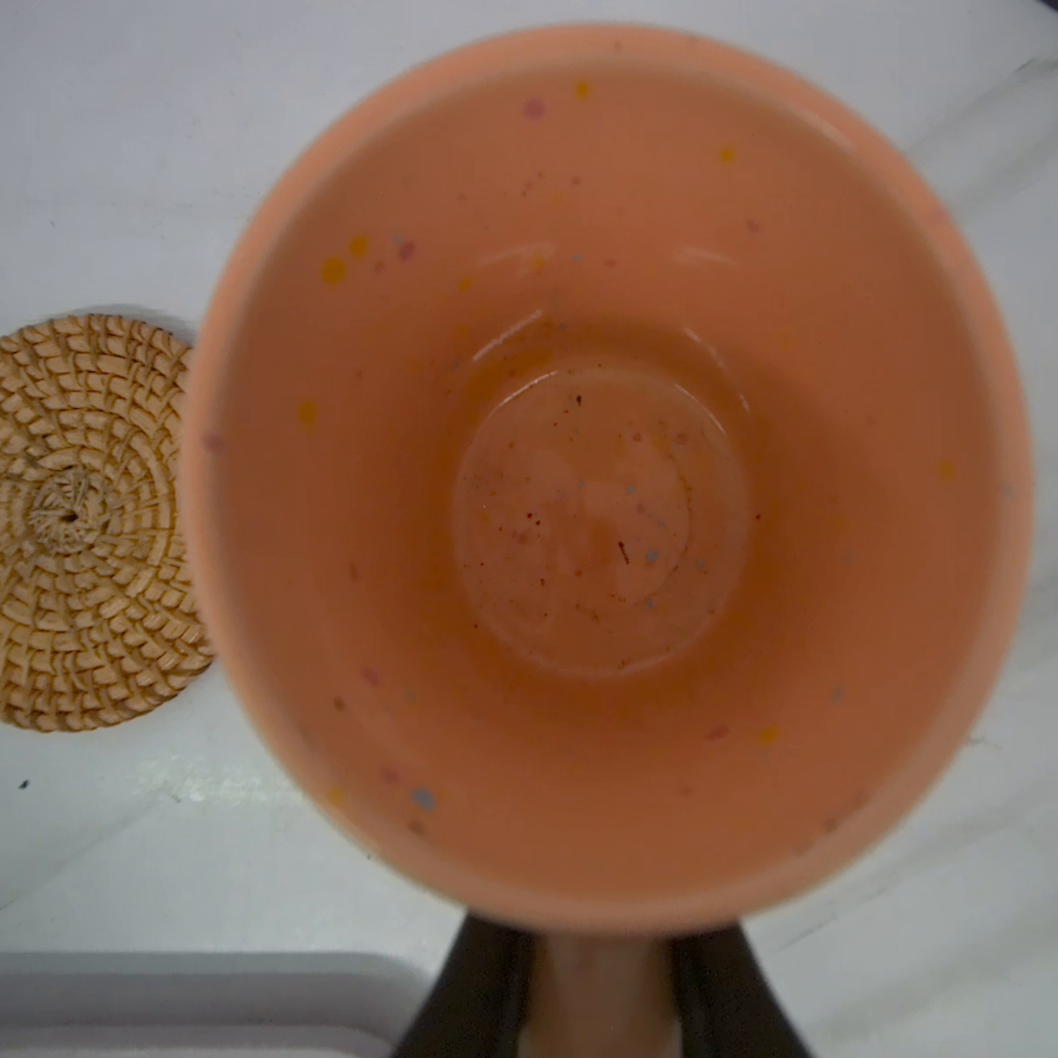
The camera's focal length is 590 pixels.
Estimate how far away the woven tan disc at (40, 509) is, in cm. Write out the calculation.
Real size ~ 10.4 cm
Edge pixels: (26, 328), (57, 729)
Size in the image = sqrt((57 - 26)**2 + (729 - 328)**2) = 402 px
Distance = focal length * real size / size in the image = 590 * 10.4 / 402 = 15.3 cm
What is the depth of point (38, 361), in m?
0.17
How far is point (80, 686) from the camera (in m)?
0.16
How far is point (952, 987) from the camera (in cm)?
15.2
